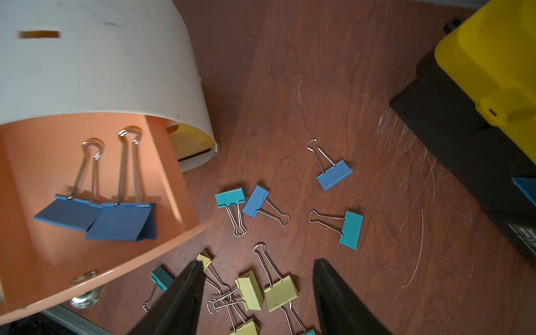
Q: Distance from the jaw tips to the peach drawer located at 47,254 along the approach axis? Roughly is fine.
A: approximately 7 cm
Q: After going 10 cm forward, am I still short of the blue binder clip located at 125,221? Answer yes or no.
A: no
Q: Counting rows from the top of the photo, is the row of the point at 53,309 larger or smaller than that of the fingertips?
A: larger
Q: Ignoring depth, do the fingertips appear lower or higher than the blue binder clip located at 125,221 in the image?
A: lower
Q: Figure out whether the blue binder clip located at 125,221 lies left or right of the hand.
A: left
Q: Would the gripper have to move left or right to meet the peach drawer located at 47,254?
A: left
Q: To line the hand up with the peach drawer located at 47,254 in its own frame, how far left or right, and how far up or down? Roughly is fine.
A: left: 22 cm, down: 8 cm
